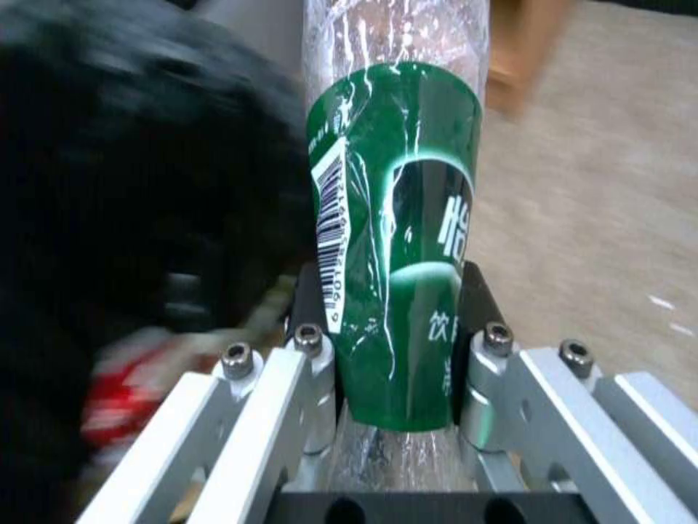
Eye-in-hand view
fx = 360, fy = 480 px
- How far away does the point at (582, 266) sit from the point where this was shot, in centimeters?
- 47.2cm
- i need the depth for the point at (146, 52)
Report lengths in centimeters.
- 18.8cm
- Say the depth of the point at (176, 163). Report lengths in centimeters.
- 21.9cm
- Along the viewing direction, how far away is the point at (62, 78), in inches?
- 7.2in
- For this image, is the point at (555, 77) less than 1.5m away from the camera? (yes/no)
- yes
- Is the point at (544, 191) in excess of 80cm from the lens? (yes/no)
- no
